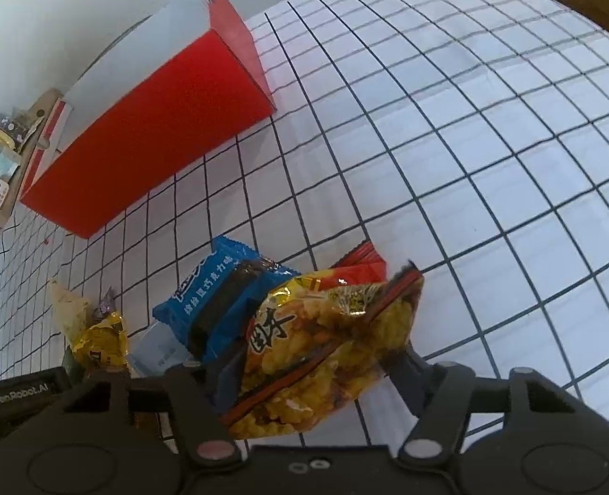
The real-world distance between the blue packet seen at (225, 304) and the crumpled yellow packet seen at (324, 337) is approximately 0.096 m.
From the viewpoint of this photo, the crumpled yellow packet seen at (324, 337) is 0.121 m away.
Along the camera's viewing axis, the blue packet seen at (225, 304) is 0.200 m out.
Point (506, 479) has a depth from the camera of 0.041 m.
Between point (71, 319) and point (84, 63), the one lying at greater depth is point (84, 63).
